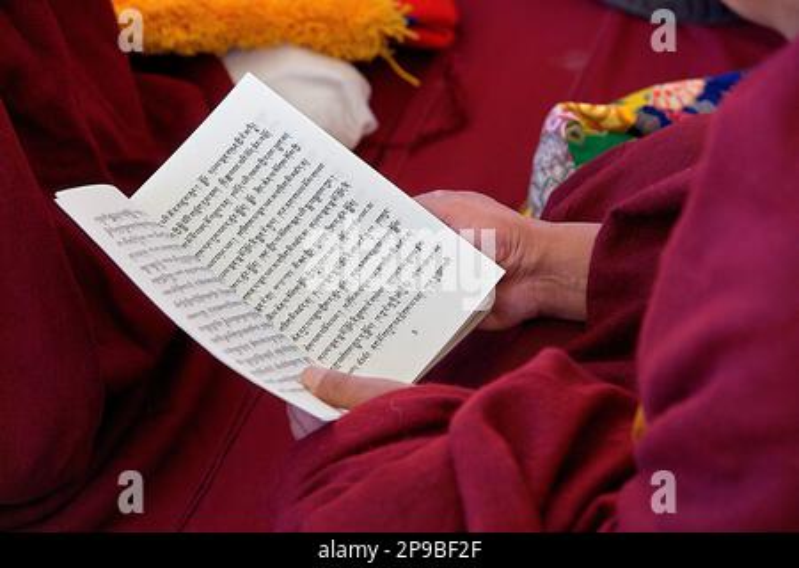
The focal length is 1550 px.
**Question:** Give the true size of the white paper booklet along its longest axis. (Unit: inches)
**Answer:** At its longest, the white paper booklet measures roughly 9 in.

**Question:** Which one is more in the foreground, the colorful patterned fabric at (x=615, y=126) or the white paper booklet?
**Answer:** The colorful patterned fabric at (x=615, y=126) and the white paper booklet differ in depth, and the closer of them is the white paper booklet.

